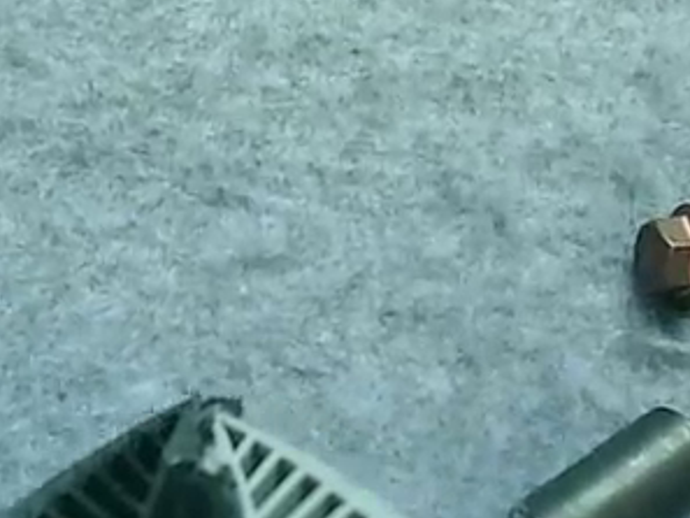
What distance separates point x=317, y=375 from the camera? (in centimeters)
The depth is 20.2 centimeters.
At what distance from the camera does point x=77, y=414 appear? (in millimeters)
195 millimeters from the camera.
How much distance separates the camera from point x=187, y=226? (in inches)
Its depth is about 8.4 inches.
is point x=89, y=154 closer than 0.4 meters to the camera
Yes
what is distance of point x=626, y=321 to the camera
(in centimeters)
About 21.2 centimeters from the camera.
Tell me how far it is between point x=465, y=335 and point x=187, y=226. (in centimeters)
The distance is about 6.1 centimeters.
